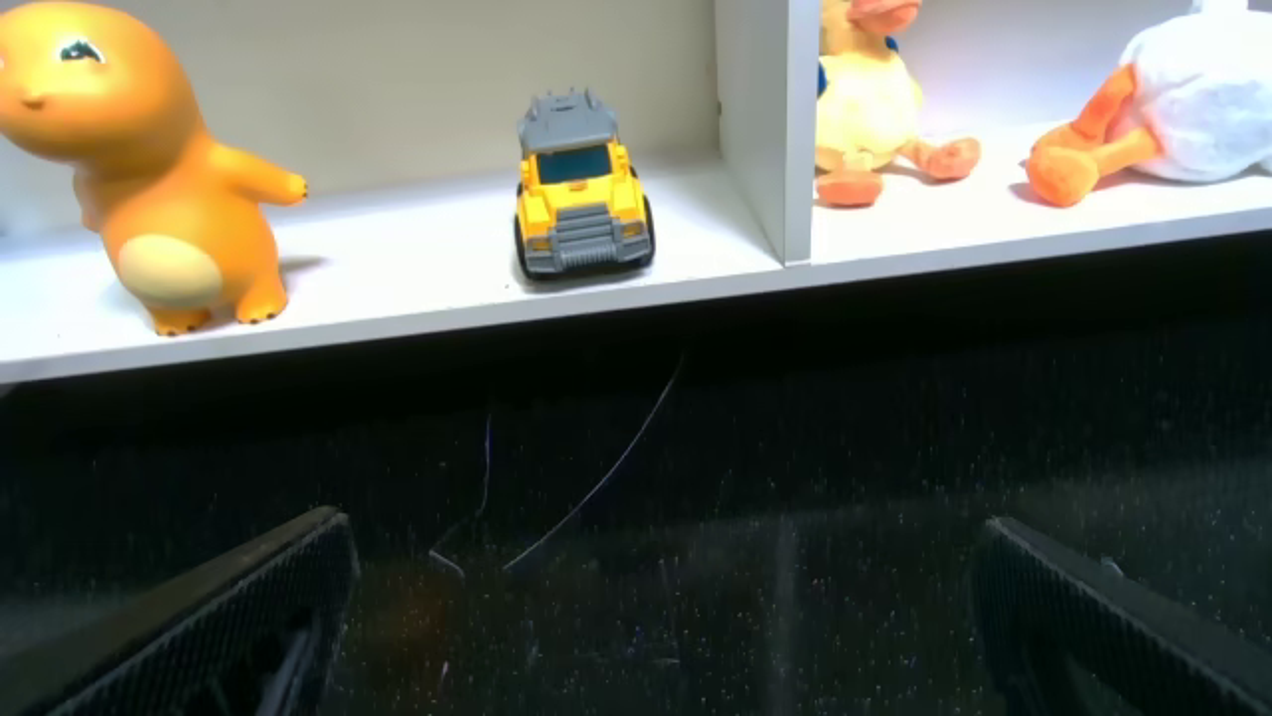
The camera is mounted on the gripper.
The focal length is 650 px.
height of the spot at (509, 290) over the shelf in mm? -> 0 millimetres.
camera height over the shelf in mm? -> 136 millimetres.
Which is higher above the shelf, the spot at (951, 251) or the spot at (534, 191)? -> The spot at (534, 191).
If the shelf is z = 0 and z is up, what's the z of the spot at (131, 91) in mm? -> 105 millimetres.
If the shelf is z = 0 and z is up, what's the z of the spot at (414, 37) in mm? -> 90 millimetres.
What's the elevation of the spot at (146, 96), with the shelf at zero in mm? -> 102 millimetres.
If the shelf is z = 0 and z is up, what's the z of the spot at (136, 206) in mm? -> 63 millimetres.
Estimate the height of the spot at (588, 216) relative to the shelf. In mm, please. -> 31 millimetres.
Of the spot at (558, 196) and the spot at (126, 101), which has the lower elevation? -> The spot at (558, 196).
